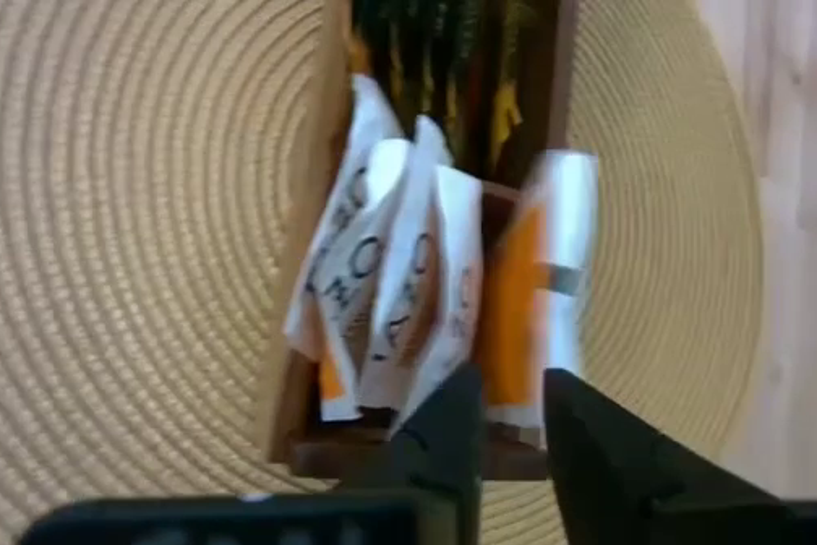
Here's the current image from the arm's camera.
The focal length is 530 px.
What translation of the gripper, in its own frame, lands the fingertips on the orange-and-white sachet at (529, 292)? Right: 0.3 centimeters, then up: 1.5 centimeters, then forward: 1.7 centimeters.
